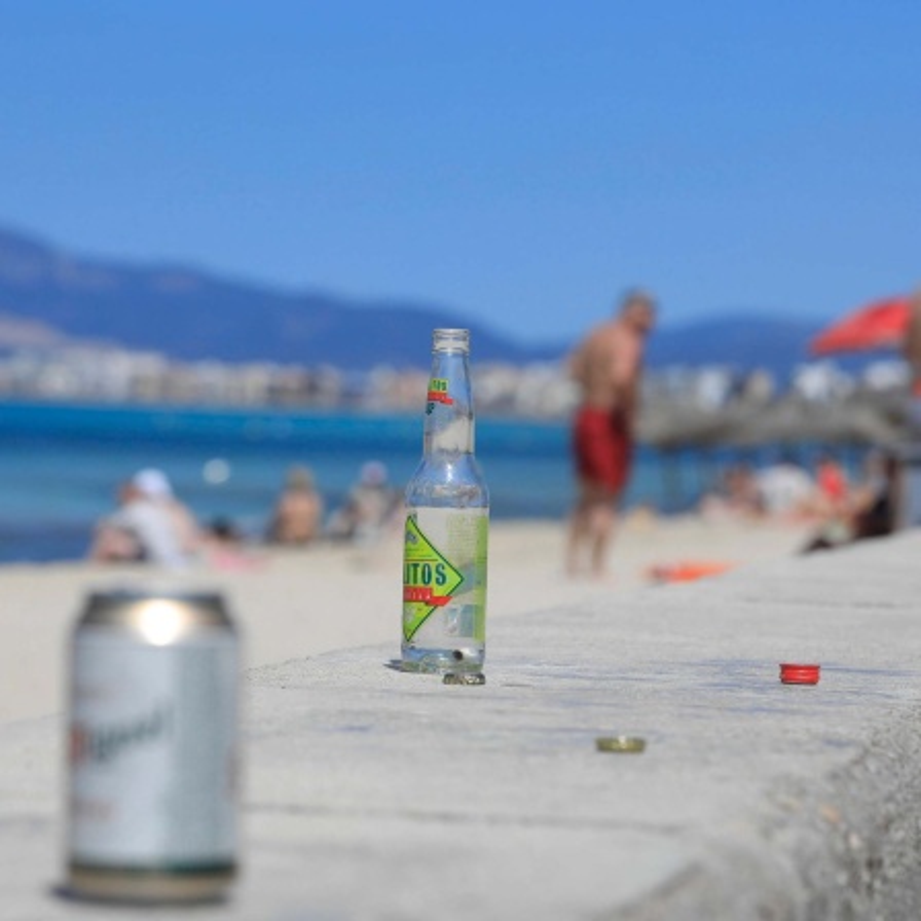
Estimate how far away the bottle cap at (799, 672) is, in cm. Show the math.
Edges: (779, 673), (820, 674)
True size ≈ 6.6 cm
Size in pixels = √((820 − 779)² + (674 − 673)²) = 41 px
Focal length ≈ 2260 px
Depth = focal length × true size ÷ size in pixels = 2260 × 6.6 ÷ 41 = 363.8 cm
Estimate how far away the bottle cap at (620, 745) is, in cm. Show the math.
Edges: (595, 744), (646, 744)
True size ≈ 6.4 cm
Size in pixels = 646 − 595 = 51 px
Depth = focal length × true size ÷ size in pixels = 2260 × 6.4 ÷ 51 = 283.6 cm
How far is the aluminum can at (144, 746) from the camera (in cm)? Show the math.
Edges: (154, 593), (154, 902)
True size ≈ 26.1 cm
Size in pixels = 902 − 593 = 309 px
Depth = focal length × true size ÷ size in pixels = 2260 × 26.1 ÷ 309 = 190.9 cm
